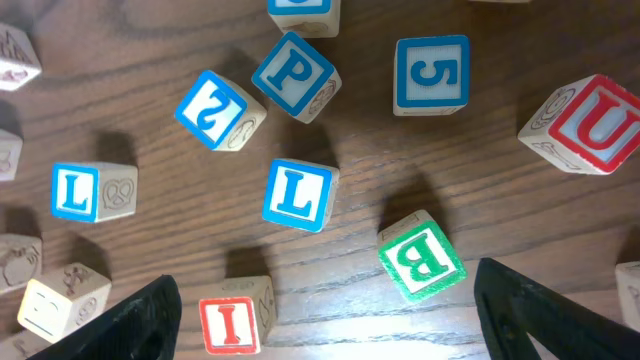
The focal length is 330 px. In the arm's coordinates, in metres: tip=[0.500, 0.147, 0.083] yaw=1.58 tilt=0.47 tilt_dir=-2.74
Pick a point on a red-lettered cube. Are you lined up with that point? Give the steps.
Red-lettered cube: pixel (581, 131)
Going straight down, the gripper lands at: (347, 241)
Gap right in the image ~ 0.099 m
Gap up in the image ~ 0.054 m
Image right, in the arm's axes = (cos(yaw), sin(yaw)) = (cos(1.58), sin(1.58)) = (-0.009, 1.000)
Image up, in the arm's axes = (-sin(yaw), cos(yaw)) = (-1.000, -0.009)
Move = gap right * image right + gap up * image up = 0.099 * (-0.009, 1.000) + 0.054 * (-1.000, -0.009) = (-0.055, 0.099) m
Goal = tip + move = (0.500, 0.147) + (-0.055, 0.099) = (0.445, 0.246) m
Length of the move = sqrt((-0.055)**2 + 0.099**2) = 0.113 m
Lined up (within 0.02 m)? 0.113 >= 0.02, so no
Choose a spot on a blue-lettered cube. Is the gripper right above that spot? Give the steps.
Blue-lettered cube: pixel (432, 76)
Going straight down, the gripper lands at: (347, 241)
Gap right in the image ~ 0.041 m
Gap up in the image ~ 0.079 m
Image right, in the arm's axes = (cos(yaw), sin(yaw)) = (cos(1.58), sin(1.58)) = (-0.009, 1.000)
Image up, in the arm's axes = (-sin(yaw), cos(yaw)) = (-1.000, -0.009)
Move = gap right * image right + gap up * image up = 0.041 * (-0.009, 1.000) + 0.079 * (-1.000, -0.009) = (-0.079, 0.040) m
Goal = tip + move = (0.500, 0.147) + (-0.079, 0.040) = (0.421, 0.187) m
Length of the move = sqrt((-0.079)**2 + 0.040**2) = 0.089 m
Lined up (within 0.02 m)? 0.089 >= 0.02, so no
